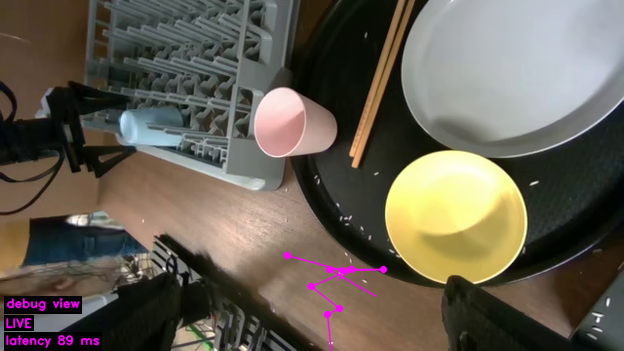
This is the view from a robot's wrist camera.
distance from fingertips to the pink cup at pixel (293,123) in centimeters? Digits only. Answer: 31.5
